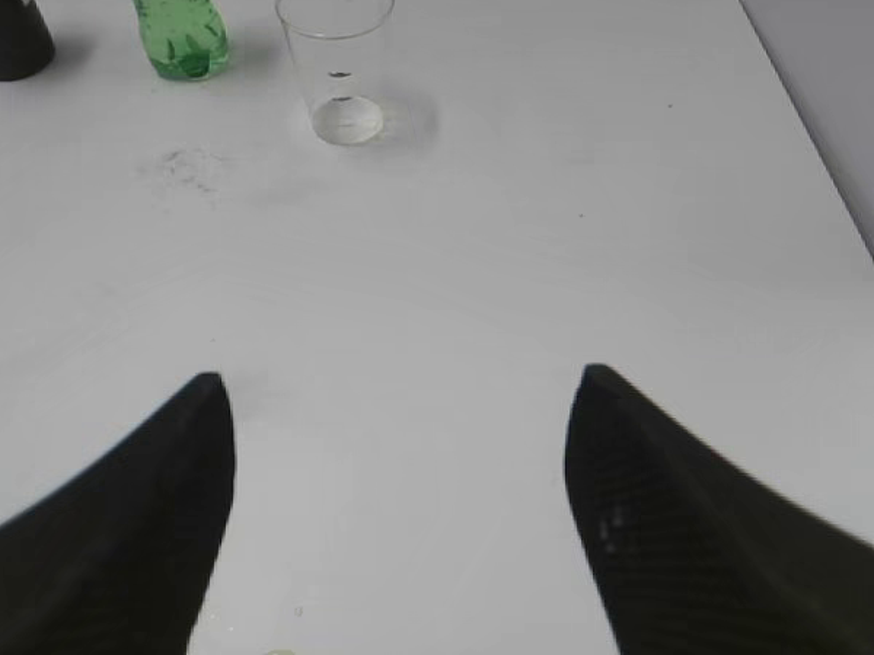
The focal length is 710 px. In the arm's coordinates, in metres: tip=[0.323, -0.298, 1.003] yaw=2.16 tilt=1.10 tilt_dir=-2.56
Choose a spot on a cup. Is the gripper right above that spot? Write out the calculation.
Cup: at (335, 13)
Where the gripper would land: below the image
Offset right in the image ≈ -0.037 m
Offset up in the image ≈ 0.382 m
Image right, in the arm's axes = (cos(yaw), sin(yaw)) = (cos(2.16), sin(2.16)) = (-0.556, 0.831)
Image up, in the arm's axes = (-sin(yaw), cos(yaw)) = (-0.831, -0.556)
Move = offset right · image right + offset up · image up = -0.037 · (-0.556, 0.831) + 0.382 · (-0.831, -0.556) = (-0.297, -0.243) m
New position = tip + move = (0.323, -0.298) + (-0.297, -0.243) = (0.026, -0.541) m
Length of the move = √((-0.297)² + (-0.243)²) = 0.384 m
Lined up (within 0.02 m)? 0.384 ≥ 0.02, so no
